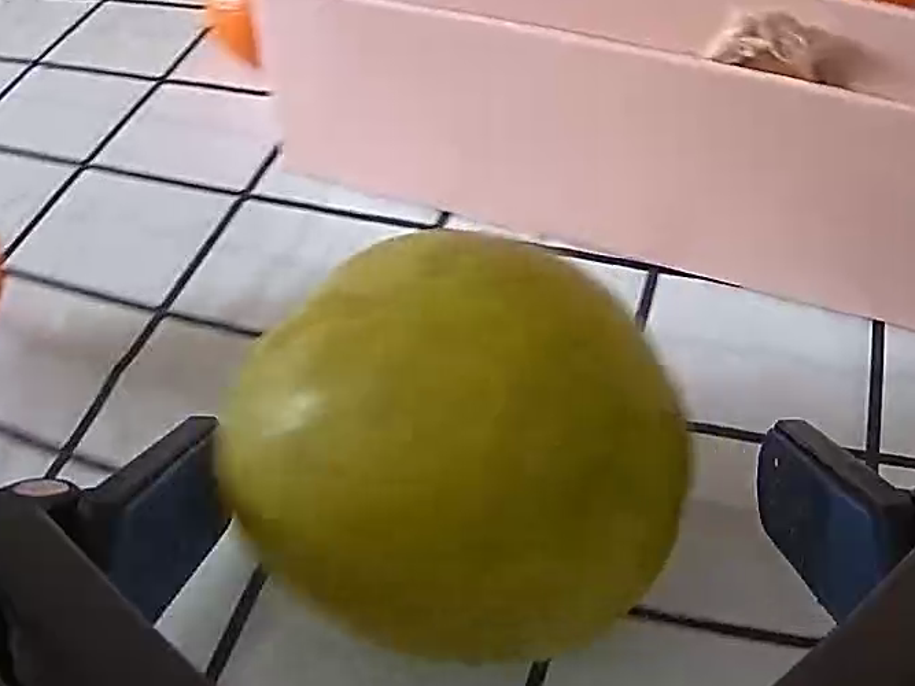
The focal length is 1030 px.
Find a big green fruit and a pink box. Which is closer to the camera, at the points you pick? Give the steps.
Big green fruit: pixel (456, 449), depth ≈ 10.2 cm
Pink box: pixel (730, 147), depth ≈ 18.3 cm
Comparison: 10.2 < 18.3
Answer: big green fruit
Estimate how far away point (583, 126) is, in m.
0.19
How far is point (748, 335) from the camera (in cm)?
19.5
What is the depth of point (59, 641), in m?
0.06
